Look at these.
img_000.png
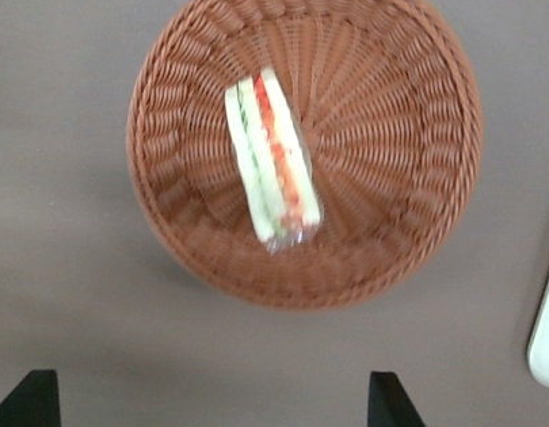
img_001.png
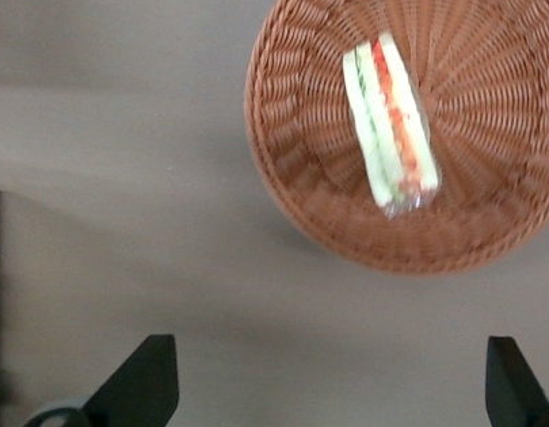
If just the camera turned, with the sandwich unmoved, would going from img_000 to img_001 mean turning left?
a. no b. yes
b.
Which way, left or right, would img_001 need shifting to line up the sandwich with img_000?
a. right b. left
b.
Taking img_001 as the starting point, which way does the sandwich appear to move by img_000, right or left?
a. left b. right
a.
